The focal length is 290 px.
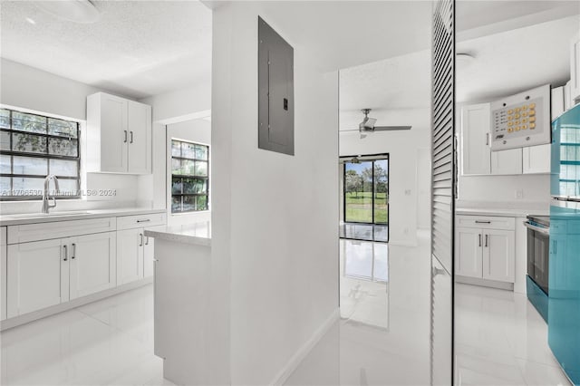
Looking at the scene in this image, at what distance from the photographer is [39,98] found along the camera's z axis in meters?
3.22

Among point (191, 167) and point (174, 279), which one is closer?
point (174, 279)

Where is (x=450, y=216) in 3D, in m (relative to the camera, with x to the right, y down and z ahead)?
(0.48, 0.07, 0.87)

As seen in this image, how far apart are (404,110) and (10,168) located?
17.2ft

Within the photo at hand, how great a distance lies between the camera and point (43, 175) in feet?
11.0

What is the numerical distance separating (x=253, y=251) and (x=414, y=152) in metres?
5.35

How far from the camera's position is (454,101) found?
852 millimetres

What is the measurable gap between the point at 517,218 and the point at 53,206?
5.33 m

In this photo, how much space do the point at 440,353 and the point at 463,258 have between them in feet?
9.21

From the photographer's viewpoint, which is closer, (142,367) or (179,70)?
(142,367)

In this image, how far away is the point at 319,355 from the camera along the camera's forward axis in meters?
2.14

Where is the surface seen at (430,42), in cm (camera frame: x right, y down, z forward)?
(88, -95, 185)

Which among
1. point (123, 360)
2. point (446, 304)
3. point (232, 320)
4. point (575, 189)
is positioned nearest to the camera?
point (446, 304)

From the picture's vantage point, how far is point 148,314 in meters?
2.88

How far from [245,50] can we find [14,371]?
258 centimetres

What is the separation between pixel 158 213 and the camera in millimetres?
3893

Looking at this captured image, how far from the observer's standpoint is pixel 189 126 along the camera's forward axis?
4680 millimetres

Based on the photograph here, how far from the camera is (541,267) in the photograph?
276 cm

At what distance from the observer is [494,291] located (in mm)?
3504

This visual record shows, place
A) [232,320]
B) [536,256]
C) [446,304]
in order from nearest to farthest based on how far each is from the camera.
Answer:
[446,304] → [232,320] → [536,256]

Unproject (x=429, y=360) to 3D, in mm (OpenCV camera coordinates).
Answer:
(981, 1179, 2068)

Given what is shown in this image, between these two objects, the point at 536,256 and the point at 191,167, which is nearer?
the point at 536,256

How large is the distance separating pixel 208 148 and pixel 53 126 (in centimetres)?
218
